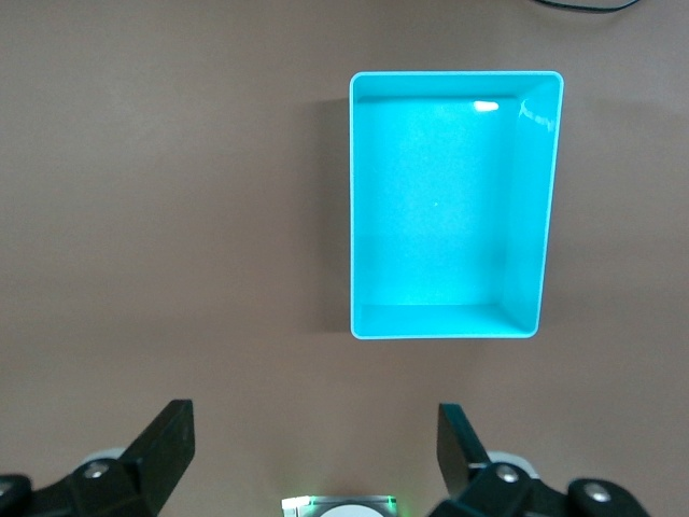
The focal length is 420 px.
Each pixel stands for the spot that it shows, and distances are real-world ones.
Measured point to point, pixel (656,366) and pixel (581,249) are 24 cm apart.
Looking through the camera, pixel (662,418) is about 67 cm away.
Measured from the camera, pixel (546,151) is 49 cm away.
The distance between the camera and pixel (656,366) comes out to 65 cm.
